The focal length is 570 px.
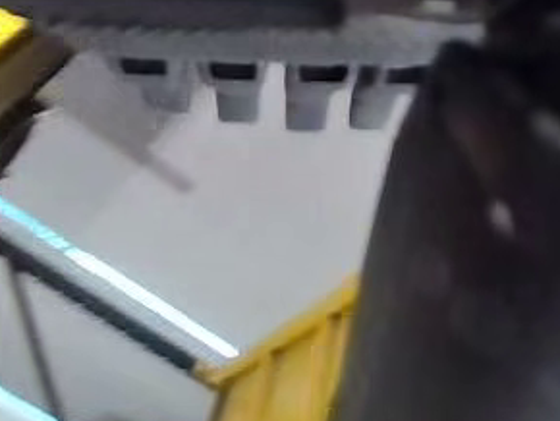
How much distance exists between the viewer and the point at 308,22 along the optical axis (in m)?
0.062

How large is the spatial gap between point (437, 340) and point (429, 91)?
0.024 m

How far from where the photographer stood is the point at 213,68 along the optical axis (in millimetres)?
101

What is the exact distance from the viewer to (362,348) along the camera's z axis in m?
0.065

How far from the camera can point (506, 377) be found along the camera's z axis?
0.052 m

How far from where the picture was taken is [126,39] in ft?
0.227

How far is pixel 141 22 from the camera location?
0.207ft

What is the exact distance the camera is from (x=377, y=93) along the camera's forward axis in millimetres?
105

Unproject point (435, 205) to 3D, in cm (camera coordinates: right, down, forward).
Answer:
(1.5, -0.1, 5.5)

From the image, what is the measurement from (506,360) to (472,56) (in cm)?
2.7

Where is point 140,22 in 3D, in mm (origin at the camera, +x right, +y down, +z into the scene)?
(-16, -21, 63)

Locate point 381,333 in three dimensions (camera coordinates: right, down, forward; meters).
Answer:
(0.011, 0.013, 0.062)

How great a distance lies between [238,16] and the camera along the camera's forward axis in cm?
6.0

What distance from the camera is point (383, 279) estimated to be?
62 millimetres
